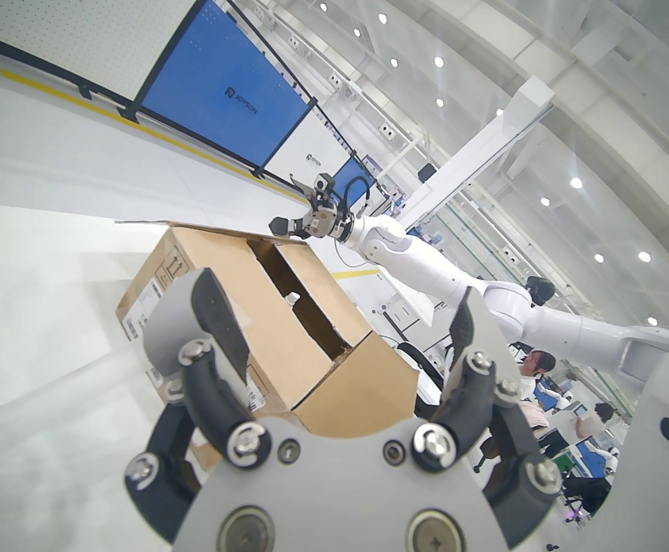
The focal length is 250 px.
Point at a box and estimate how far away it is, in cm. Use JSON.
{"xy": [319, 367], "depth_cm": 30.0}
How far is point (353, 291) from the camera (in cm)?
307.4
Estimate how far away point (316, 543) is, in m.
0.044
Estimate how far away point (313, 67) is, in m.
5.097
